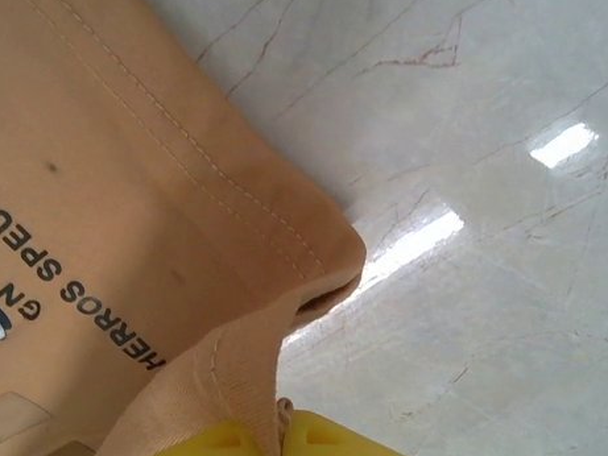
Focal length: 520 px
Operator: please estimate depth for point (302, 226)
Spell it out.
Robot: Thirteen centimetres
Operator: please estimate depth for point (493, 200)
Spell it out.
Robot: Thirteen centimetres
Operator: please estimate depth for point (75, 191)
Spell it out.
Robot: Thirteen centimetres
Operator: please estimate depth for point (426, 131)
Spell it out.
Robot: Twelve centimetres
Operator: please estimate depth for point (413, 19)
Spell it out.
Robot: Eleven centimetres
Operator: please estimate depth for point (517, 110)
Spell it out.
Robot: Twelve centimetres
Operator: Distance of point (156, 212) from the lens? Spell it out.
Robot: Thirteen centimetres
